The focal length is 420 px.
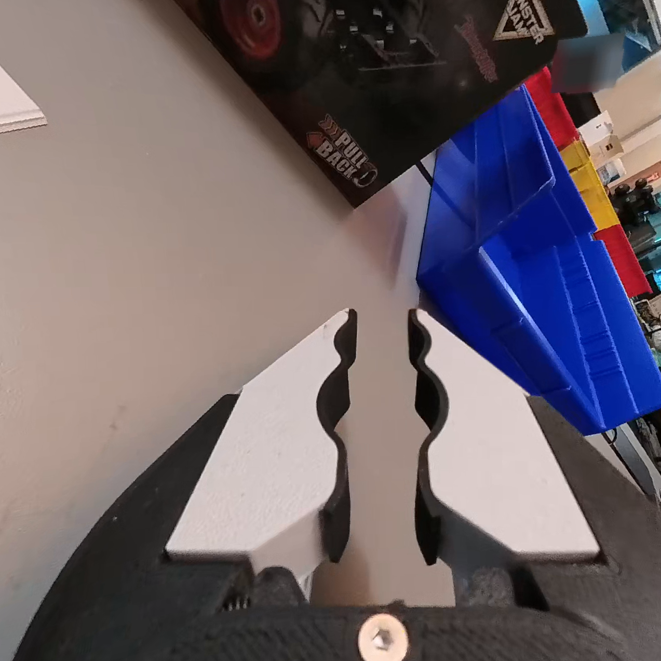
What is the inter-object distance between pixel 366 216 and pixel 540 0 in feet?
0.435

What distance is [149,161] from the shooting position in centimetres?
16.0

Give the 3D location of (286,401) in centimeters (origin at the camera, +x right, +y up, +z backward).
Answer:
(-0.9, -1.6, -9.3)

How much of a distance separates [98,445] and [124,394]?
0.048 ft

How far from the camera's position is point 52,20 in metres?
0.156

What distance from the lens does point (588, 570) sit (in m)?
0.055

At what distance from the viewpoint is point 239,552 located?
0.064 metres

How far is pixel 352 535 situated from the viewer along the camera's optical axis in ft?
0.497

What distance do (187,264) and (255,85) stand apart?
0.127 metres

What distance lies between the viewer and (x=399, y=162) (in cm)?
23.3

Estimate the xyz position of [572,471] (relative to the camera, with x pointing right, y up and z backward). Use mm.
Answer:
(44, -26, -69)

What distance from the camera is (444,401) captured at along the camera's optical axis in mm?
89

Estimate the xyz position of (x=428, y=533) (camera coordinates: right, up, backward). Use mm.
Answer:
(18, -38, -73)

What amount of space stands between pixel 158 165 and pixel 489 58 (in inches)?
6.00

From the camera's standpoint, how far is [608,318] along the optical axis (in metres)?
0.379

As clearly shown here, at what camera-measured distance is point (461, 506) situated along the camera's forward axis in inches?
2.59
